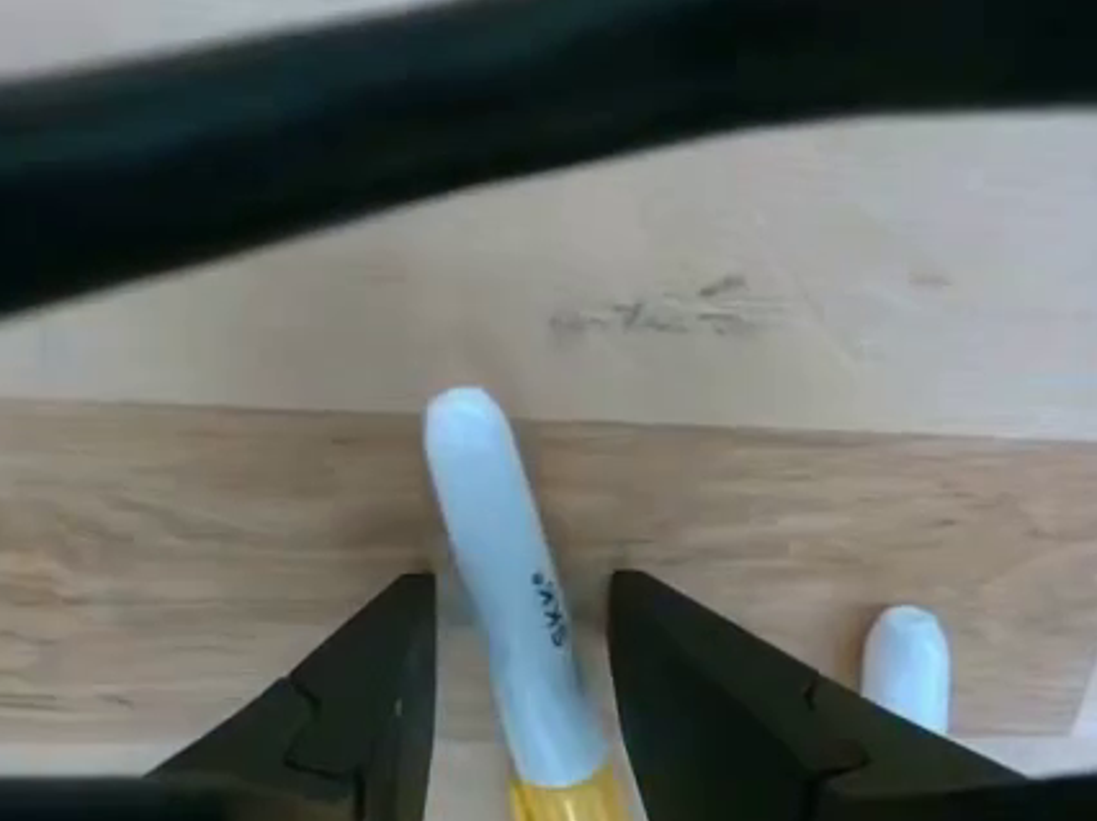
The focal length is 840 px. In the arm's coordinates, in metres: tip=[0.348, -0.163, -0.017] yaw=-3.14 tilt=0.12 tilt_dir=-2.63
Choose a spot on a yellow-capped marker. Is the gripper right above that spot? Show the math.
Yellow-capped marker: at (511, 616)
Going straight down, the gripper lands at: (530, 613)
Offset right in the image ≈ -0.004 m
Offset up in the image ≈ 0.005 m
Image right, in the arm's axes = (cos(yaw), sin(yaw)) = (cos(-3.14), sin(-3.14)) = (-1.000, -0.002)
Image up, in the arm's axes = (-sin(yaw), cos(yaw)) = (0.002, -1.000)
Move = offset right × image right + offset up × image up = -0.004 × (-1.000, -0.002) + 0.005 × (0.002, -1.000) = (0.004, -0.005) m
New position = tip + move = (0.348, -0.163) + (0.004, -0.005) = (0.352, -0.168) m
Length of the move = √(0.004² + (-0.005)²) = 0.006 m
Lined up (within 0.02 m)? 0.006 < 0.02, so yes
